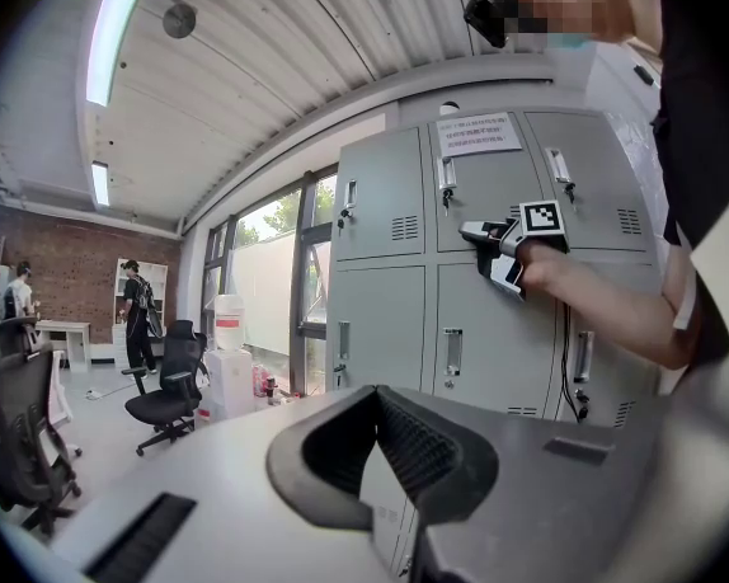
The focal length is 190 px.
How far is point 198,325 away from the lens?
2.750 m

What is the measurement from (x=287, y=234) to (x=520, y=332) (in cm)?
200.9

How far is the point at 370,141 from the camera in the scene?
22.10 inches

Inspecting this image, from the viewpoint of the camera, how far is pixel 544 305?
0.311m

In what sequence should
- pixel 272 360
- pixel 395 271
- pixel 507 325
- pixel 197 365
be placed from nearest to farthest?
1. pixel 507 325
2. pixel 395 271
3. pixel 197 365
4. pixel 272 360

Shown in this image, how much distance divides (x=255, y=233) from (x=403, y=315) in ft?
7.867

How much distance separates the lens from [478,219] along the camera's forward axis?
0.394 metres

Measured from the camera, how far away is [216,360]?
1.260 m

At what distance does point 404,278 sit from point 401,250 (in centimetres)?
7.3

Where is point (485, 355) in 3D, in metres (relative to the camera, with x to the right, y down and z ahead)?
(0.263, 0.138, 0.363)

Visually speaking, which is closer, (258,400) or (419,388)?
(419,388)

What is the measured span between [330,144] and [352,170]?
117.8 cm

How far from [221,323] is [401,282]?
154.0 cm

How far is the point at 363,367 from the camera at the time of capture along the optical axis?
50.3 centimetres

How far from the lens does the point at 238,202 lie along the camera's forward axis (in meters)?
2.199

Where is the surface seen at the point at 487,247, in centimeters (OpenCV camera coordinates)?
(24.1, -8.9, 33.5)

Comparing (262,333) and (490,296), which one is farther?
(262,333)

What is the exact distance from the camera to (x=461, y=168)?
16.36 inches

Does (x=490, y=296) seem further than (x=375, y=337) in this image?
No

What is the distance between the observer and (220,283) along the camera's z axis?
8.079ft

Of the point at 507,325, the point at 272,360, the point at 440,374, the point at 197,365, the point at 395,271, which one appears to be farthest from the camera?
the point at 272,360

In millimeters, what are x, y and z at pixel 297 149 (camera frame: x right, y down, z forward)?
(-608, -1282, 1462)

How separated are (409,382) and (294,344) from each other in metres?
1.374
